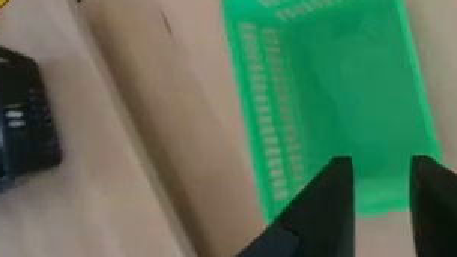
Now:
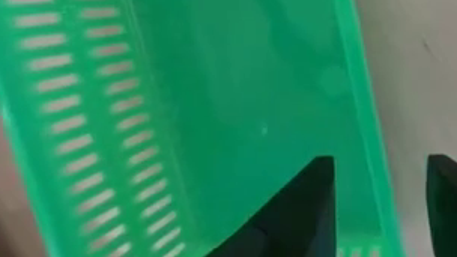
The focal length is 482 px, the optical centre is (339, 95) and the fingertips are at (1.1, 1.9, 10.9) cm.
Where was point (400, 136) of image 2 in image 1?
[441, 109]
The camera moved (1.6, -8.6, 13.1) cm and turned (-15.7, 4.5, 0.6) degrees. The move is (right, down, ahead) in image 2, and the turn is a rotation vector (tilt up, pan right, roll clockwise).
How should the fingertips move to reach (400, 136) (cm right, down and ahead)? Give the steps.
In image 1: (441, 109)
Lens distortion: small
With the camera's turn undone = (441, 109) rotated by (15.7, -4.5, -0.6) degrees = (404, -26)
Parallax in y = -26 − 136 = -162 px
Pixels from centre = -26 − 95 = -121 px
Depth = (focal length × move down − pixels from centre × move ahead) / parallax = (482 × (-8.6) − (-121) × 13.1) / (-162) = (-4145.2 − (-1585.1)) / (-162) = -2560.1 / (-162) = 15.8 cm
Right of the camera = (x − centre x) × depth / focal length = (400 − 339) × 15.8 / 482 = 2.0 cm
Down from the camera = (y − centre y) × depth / focal length = (136 − 95) × 15.8 / 482 = 1.3 cm
From the fingertips = (right, down, depth) − fingertips = (2.0, 1.3, 15.8) − (1.1, 1.9, 10.9) = (0.9, -0.6, 4.9) cm
Would the fingertips close on that exact spot? no
